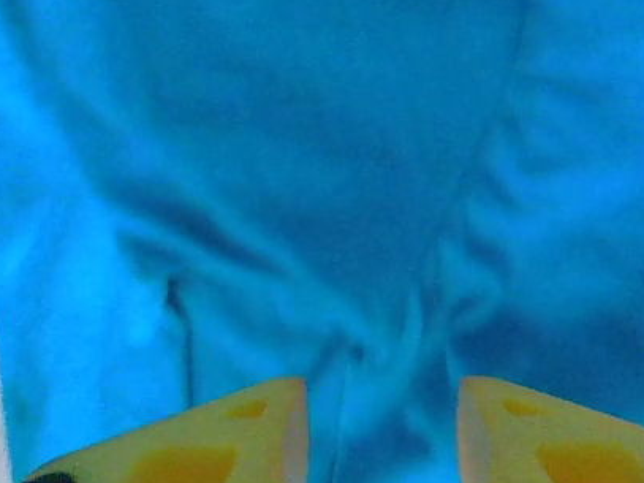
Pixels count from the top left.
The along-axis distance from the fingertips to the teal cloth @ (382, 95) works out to 0.095 m.
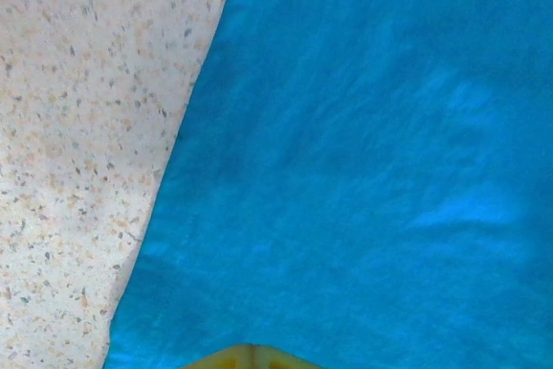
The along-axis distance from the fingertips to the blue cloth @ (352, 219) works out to 0.087 m.
